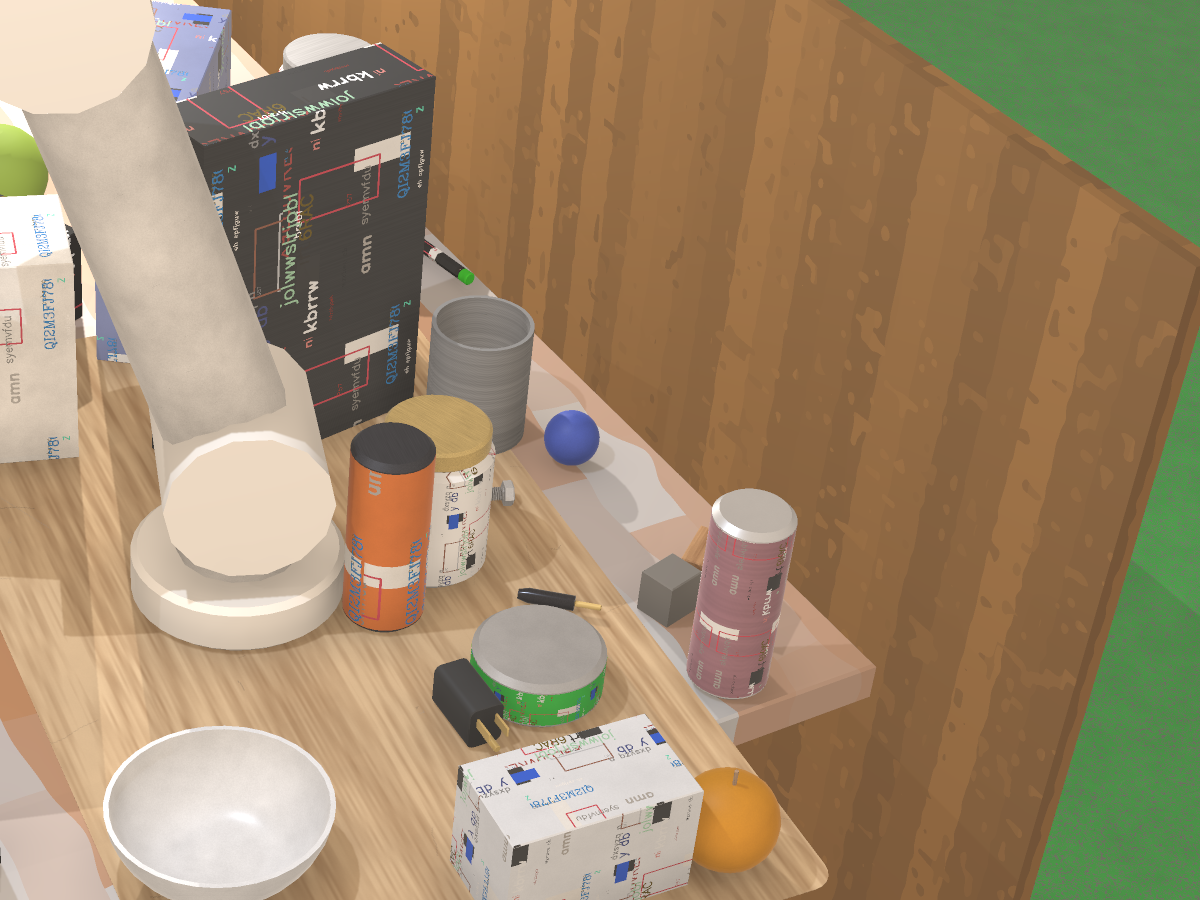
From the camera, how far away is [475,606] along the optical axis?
155.4 centimetres

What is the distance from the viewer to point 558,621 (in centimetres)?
149.6

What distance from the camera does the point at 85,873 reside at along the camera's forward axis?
1.328 m

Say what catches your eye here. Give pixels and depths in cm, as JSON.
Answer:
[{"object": "block", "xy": [669, 590], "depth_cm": 154.0}, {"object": "can", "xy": [741, 593], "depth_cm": 145.1}]

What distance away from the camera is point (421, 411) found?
1537 mm

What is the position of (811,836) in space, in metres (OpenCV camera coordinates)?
(0.182, 0.332, 2.032)

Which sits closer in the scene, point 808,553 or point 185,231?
point 185,231

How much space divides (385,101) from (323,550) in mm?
300

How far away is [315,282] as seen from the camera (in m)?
1.603

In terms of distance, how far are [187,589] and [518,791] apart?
295mm

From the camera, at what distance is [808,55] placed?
177.0 cm

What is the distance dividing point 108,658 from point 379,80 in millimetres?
419

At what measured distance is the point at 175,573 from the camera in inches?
58.86

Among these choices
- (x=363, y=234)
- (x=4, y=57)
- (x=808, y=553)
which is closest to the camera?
(x=4, y=57)

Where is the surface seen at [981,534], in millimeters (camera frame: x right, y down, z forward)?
(279, 62, 1731)

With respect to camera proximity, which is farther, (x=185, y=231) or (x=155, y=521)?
(x=155, y=521)

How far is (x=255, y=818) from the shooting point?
4.487 feet

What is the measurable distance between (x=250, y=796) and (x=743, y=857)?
0.287 metres
